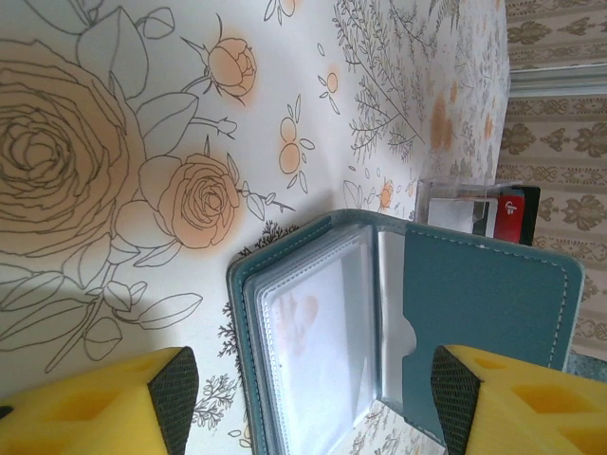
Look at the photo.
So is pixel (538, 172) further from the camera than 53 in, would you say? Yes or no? No
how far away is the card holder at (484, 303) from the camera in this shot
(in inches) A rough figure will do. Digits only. 5
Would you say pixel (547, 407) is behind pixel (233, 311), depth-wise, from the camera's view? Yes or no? No
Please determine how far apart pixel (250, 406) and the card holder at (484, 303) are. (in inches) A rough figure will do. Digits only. 4
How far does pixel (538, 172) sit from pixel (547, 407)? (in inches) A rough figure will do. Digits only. 31
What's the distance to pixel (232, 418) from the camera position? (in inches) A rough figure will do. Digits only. 5
